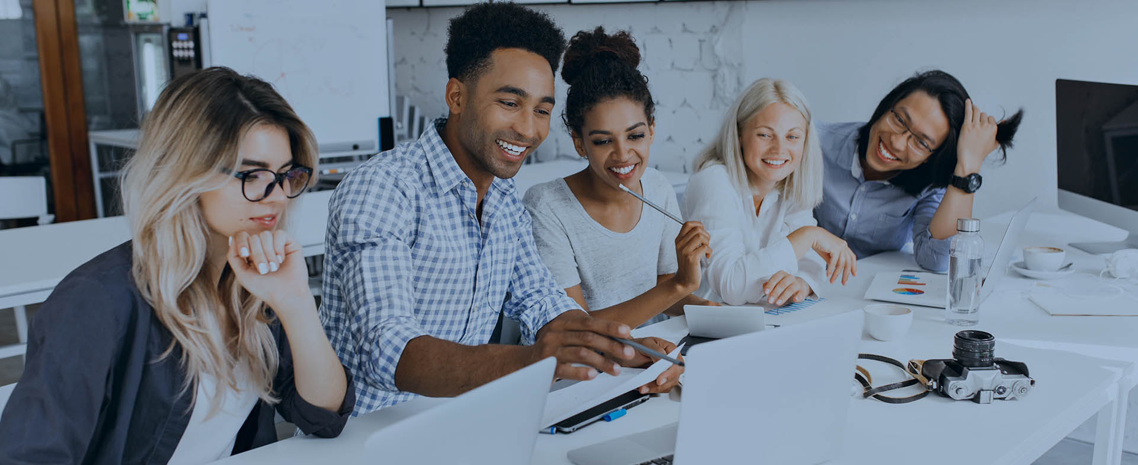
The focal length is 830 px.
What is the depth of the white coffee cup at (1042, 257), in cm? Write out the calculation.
Edges: (1023, 259), (1065, 259)
Physical size ≈ 9.8 cm
Size in the image = 1065 - 1023 = 42 px
Depth = focal length × physical size / size in the image = 830 × 9.8 / 42 = 193.7 cm
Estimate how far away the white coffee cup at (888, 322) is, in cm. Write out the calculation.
Edges: (864, 322), (912, 322)
Physical size ≈ 8.6 cm
Size in the image = 912 - 864 = 48 px
Depth = focal length × physical size / size in the image = 830 × 8.6 / 48 = 148.7 cm
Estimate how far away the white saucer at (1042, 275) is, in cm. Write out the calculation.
Edges: (1011, 268), (1074, 269)
Physical size ≈ 14.7 cm
Size in the image = √((1074 - 1011)² + (269 - 268)²) = 63 px
Depth = focal length × physical size / size in the image = 830 × 14.7 / 63 = 193.7 cm
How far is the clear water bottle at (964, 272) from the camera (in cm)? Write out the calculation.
Edges: (969, 218), (961, 326)
Physical size ≈ 21.0 cm
Size in the image = √((969 - 961)² + (326 - 218)²) = 108 px
Depth = focal length × physical size / size in the image = 830 × 21.0 / 108 = 161.4 cm
